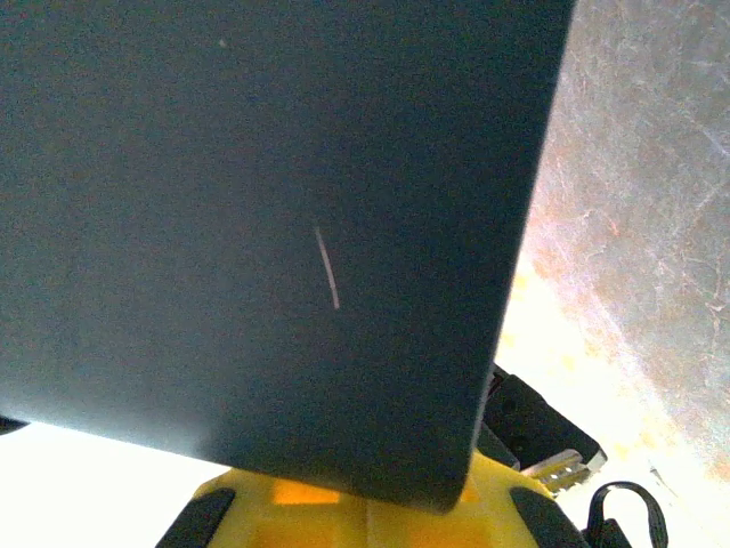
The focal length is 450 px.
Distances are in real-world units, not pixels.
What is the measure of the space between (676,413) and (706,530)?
26.8 centimetres

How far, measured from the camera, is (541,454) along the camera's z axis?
145mm

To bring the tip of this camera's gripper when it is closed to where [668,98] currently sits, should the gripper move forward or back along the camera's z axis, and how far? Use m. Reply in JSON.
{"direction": "forward", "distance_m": 0.040}

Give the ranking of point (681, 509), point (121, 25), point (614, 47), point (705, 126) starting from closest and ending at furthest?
1. point (121, 25)
2. point (705, 126)
3. point (614, 47)
4. point (681, 509)

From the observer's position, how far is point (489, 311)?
0.176 ft

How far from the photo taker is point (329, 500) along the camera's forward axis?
2.44 inches

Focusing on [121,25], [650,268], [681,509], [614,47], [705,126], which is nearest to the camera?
[121,25]

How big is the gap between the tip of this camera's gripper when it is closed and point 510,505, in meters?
0.04

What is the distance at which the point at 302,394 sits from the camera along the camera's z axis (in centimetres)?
6.1

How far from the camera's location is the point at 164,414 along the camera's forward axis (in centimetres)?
6.5

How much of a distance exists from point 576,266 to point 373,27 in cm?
36.0

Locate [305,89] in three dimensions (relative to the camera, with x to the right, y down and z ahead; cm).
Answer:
(-0.7, -2.1, 5.1)

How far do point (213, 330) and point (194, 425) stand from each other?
0.01 metres

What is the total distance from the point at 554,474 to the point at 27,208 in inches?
5.79

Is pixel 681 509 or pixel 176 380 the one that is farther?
pixel 681 509

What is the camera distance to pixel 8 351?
6.7 cm

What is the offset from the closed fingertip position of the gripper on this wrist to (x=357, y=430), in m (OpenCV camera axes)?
(-0.002, -0.014, -0.033)

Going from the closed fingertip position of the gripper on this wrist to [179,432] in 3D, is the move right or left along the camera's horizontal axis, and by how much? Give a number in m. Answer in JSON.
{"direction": "left", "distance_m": 0.028}

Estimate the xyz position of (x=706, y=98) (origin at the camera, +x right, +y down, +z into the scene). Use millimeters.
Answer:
(91, -46, 119)

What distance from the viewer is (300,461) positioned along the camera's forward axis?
62mm

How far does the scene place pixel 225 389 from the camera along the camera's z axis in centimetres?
6.2

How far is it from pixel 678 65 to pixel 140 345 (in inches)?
5.83

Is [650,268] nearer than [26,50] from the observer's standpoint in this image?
No

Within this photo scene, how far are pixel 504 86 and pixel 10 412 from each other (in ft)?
0.28

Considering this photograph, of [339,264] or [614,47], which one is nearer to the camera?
[339,264]

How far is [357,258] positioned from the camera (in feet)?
0.18

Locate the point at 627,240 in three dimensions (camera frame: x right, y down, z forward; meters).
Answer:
(0.133, -0.015, 0.227)
